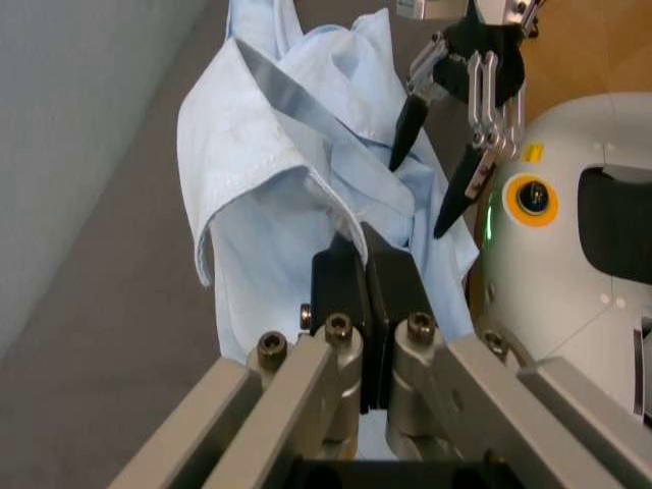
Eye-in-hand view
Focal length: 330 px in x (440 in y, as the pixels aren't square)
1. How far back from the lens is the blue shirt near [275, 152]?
12.3 centimetres
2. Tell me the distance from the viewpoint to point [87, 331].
41.6 centimetres
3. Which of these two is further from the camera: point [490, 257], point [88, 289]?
point [490, 257]
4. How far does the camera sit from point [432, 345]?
9.5 centimetres
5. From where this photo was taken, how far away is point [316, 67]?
40.6 centimetres
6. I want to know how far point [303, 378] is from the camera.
7.6 centimetres
